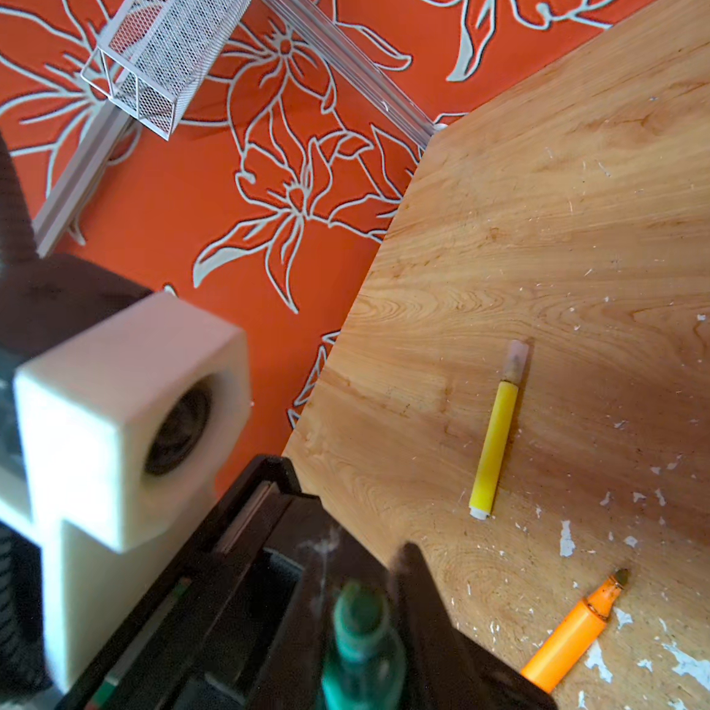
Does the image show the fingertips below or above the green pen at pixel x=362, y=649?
The fingertips appear above the green pen at pixel x=362, y=649 in the image.
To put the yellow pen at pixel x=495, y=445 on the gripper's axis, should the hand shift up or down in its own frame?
You'd move down.
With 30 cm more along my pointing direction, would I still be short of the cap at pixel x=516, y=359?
Nope.
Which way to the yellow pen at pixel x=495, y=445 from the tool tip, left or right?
It's right for the yellow pen at pixel x=495, y=445.
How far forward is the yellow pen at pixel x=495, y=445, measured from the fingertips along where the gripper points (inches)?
I'd say 7.1 in.
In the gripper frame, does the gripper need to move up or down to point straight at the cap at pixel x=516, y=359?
It's down.
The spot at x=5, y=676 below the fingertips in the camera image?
Yep.
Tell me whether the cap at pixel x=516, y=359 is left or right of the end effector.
Right, no doubt.
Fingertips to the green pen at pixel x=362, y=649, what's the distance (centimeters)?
Something like 3.1 cm.
